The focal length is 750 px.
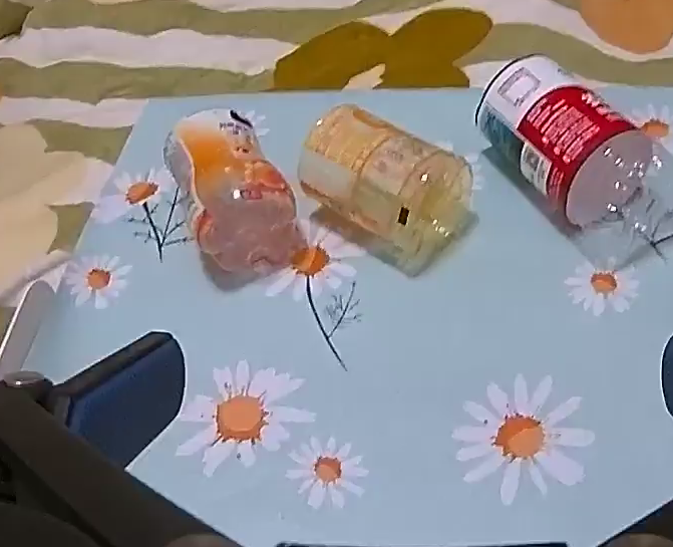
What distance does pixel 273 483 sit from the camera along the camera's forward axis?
33.0cm

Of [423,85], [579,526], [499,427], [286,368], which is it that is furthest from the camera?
[423,85]

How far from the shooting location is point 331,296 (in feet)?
1.29

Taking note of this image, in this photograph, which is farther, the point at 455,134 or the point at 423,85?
the point at 423,85

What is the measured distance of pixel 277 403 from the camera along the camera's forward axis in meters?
0.36

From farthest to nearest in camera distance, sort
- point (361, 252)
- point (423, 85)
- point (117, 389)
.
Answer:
point (423, 85) → point (361, 252) → point (117, 389)

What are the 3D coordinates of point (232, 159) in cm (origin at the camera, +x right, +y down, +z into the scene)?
(-5.5, -5.9, 38.9)

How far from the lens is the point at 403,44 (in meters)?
0.82

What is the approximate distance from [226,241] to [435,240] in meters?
0.11

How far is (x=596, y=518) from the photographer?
0.971 ft

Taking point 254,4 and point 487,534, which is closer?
point 487,534

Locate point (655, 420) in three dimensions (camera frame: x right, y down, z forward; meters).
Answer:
(0.145, 0.072, 0.321)

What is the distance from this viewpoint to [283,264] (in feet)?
1.35

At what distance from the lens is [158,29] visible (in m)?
0.93

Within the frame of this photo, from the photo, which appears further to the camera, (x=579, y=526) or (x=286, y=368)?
(x=286, y=368)

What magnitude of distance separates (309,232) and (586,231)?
15.6cm

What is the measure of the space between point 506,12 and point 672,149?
425 mm

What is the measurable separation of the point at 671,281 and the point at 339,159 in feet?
0.61

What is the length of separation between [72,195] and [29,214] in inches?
1.98

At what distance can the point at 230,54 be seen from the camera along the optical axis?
2.930 ft

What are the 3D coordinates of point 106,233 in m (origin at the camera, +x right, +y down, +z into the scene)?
(-0.141, -0.022, 0.444)

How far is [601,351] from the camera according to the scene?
34.9 centimetres

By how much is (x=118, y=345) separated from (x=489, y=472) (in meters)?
0.20
